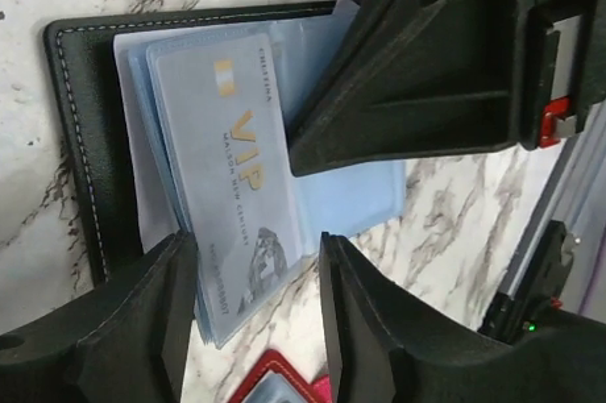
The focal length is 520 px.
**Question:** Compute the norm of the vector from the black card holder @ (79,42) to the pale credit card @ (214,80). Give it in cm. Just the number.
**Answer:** 3.9

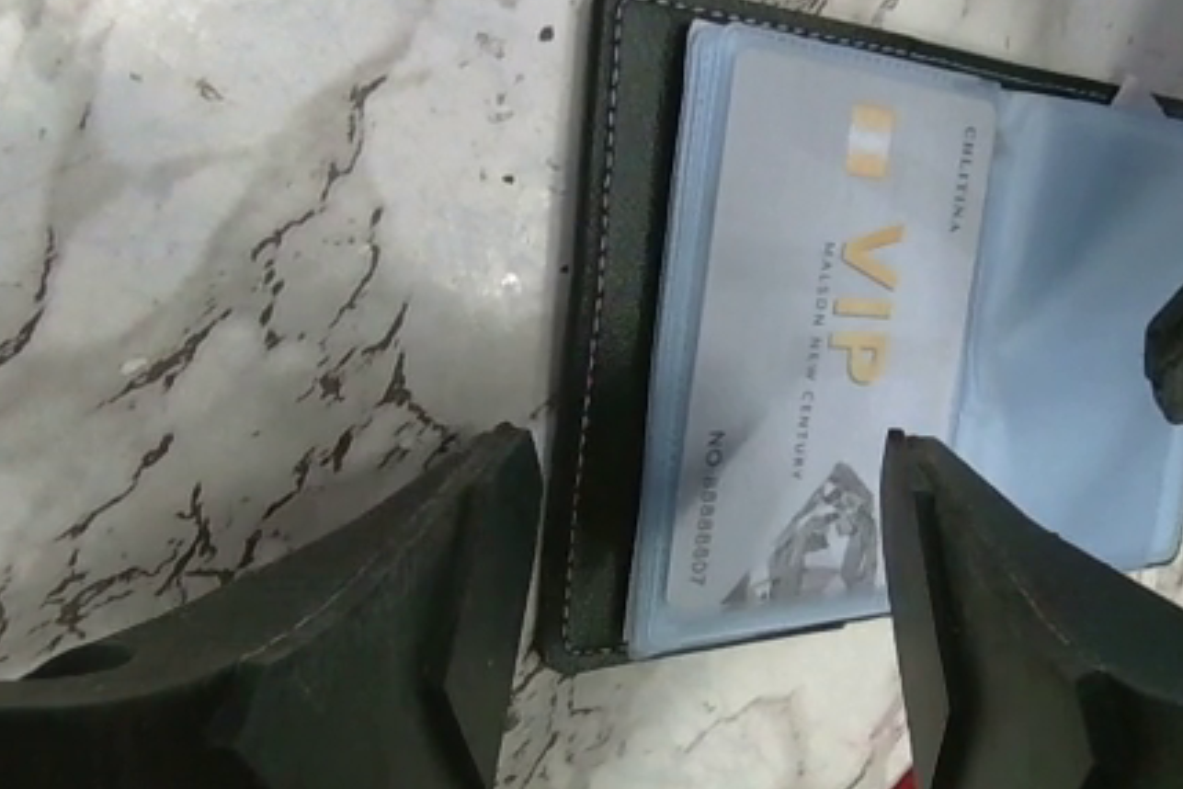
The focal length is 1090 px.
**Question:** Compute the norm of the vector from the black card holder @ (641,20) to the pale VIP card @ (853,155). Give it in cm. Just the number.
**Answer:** 4.0

